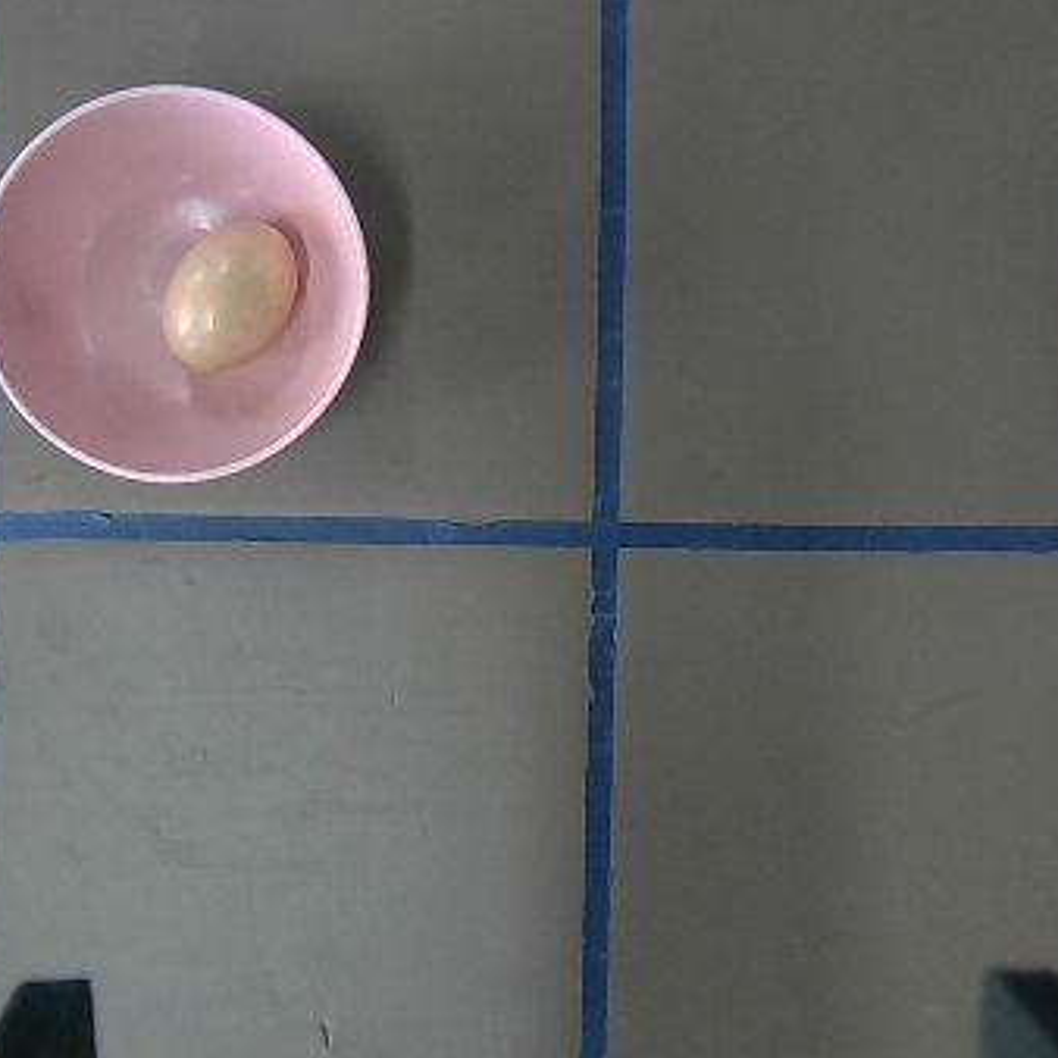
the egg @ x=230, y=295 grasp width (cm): 6
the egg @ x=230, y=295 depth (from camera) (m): 0.51
